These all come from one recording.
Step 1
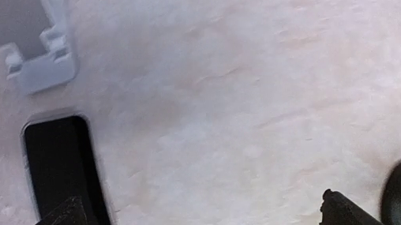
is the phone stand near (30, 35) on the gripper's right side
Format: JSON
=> {"result": false}
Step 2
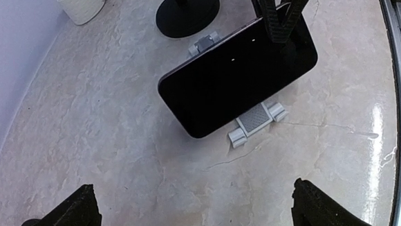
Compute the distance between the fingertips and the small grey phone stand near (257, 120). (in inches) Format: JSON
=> {"result_in": 6.7}
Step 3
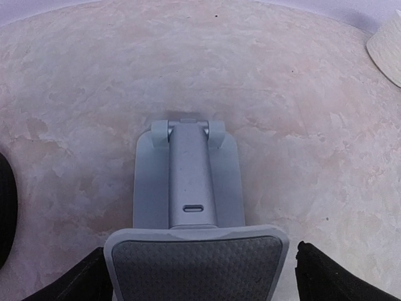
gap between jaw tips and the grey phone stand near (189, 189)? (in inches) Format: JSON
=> {"result_in": 1.4}
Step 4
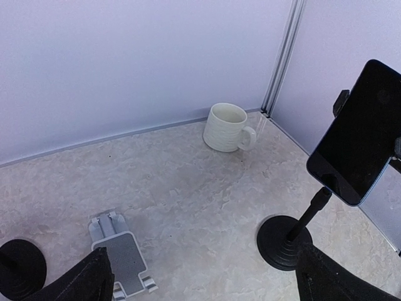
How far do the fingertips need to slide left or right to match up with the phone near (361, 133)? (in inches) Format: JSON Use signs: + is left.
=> {"left_in": -6.0}
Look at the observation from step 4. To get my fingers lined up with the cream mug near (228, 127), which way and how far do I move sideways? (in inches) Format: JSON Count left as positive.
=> {"left_in": -2.4}
